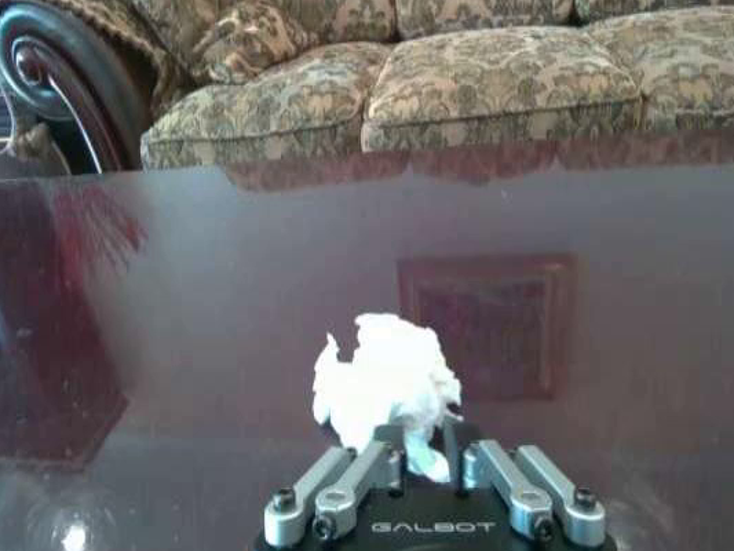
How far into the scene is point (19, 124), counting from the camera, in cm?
117.0 centimeters.
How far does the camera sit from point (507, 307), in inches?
13.6 inches.
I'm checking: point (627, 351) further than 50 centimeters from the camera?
Nope.
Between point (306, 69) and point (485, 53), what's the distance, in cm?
43.3 centimeters.
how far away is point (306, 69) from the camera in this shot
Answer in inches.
44.2 inches.
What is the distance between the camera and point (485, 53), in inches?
41.1 inches.
